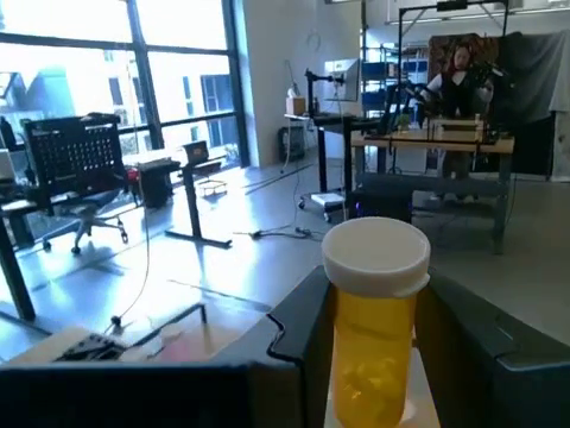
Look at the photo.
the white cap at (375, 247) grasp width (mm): 25
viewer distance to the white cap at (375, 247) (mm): 93
